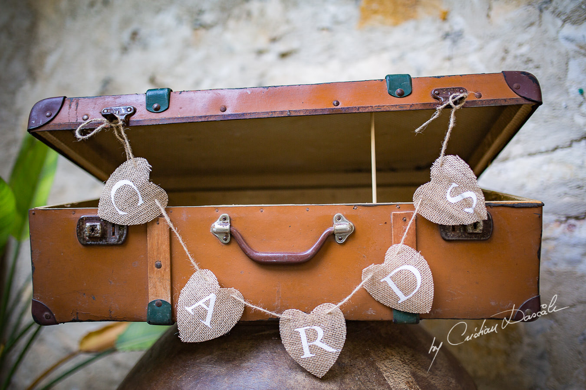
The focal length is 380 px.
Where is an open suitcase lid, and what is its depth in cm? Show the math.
Location: (295, 131)
Opposite edges: (38, 138), (534, 110)
Size in the image = √((534 - 38)² + (138 - 110)²) = 497 px
Actual size ≈ 72.4 cm
Distance = focal length × actual size / size in the image = 380 × 72.4 / 497 = 55.4 cm
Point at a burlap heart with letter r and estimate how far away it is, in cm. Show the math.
Location: (314, 336)
Opposite edges: (306, 313), (324, 374)
Size in the image = √((324 - 306)² + (374 - 313)²) = 64 px
Actual size ≈ 7.1 cm
Distance = focal length × actual size / size in the image = 380 × 7.1 / 64 = 42.2 cm
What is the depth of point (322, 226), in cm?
44.5
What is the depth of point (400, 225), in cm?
43.7
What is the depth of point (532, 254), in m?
0.430
